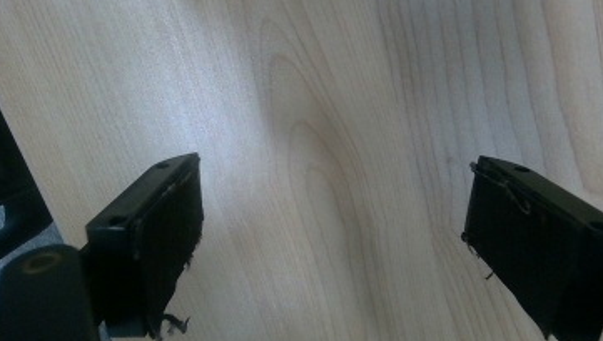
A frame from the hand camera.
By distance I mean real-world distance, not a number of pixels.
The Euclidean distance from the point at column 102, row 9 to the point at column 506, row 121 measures 18 centimetres.
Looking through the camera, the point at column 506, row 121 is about 16 centimetres away.
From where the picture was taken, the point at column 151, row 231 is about 7 centimetres away.
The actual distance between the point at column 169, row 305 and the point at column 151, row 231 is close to 13 centimetres.
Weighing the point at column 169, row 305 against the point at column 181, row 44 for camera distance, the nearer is the point at column 181, row 44.
